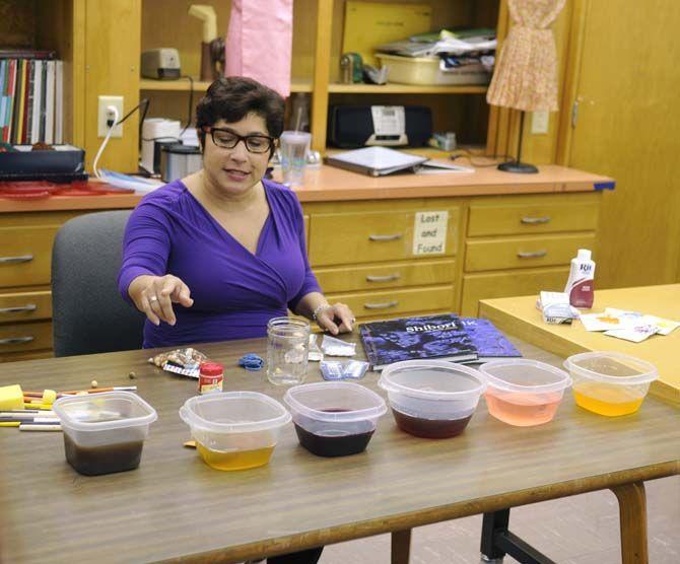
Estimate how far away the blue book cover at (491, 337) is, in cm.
198.3
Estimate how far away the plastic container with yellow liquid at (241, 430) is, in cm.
141.7
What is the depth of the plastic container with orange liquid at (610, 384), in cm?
172.2
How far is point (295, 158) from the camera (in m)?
3.336
